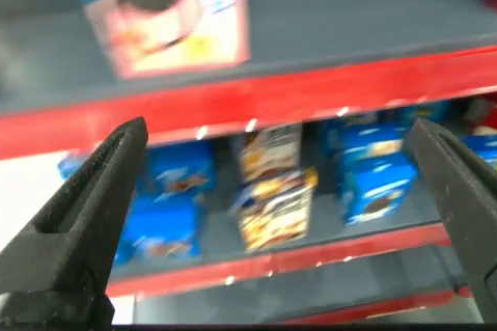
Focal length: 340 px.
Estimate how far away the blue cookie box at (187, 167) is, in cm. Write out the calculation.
True span ≈ 11.1 cm
Edge pixels: (151, 172), (214, 164)
Span in the image = √((214 - 151)² + (172 - 164)²) = 64 px
Depth = focal length × true span / span in the image = 340 × 11.1 / 64 = 59.0 cm
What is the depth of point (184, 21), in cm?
23.5
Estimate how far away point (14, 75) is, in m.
0.274
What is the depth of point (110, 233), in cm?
9.4
